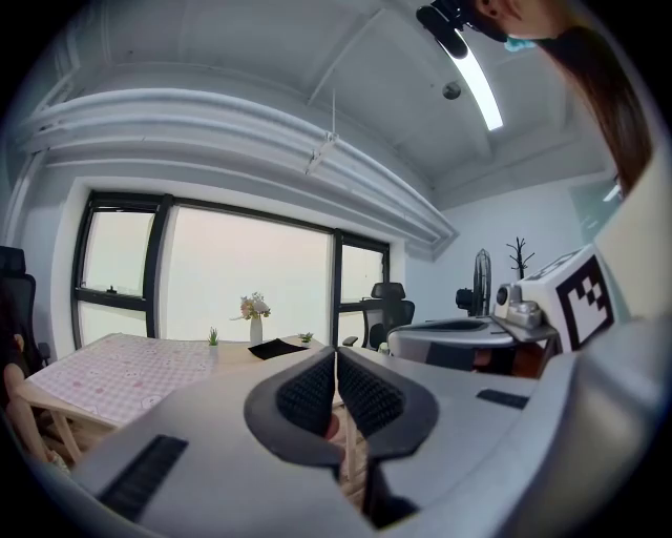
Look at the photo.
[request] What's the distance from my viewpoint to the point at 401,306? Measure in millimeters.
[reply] 1480 mm
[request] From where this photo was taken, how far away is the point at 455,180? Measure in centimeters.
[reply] 221 cm
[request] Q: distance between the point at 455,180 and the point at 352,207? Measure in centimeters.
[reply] 227 cm
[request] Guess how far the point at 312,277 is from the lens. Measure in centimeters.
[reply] 165 cm
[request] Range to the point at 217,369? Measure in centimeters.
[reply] 53 cm
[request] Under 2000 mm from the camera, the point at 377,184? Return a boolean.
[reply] true
